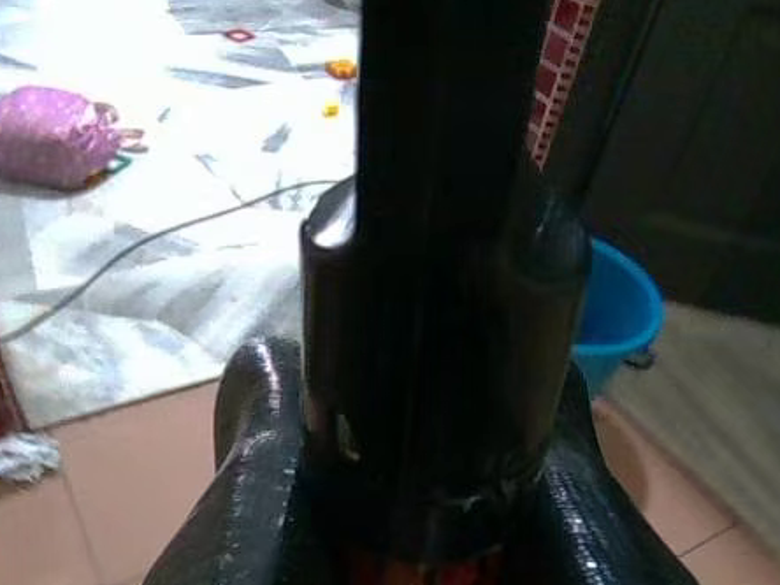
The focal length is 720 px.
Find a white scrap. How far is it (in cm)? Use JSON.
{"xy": [14, 459], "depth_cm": 96.6}
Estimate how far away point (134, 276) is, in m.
1.273
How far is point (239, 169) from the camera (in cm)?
155.2
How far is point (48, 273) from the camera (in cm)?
125.5
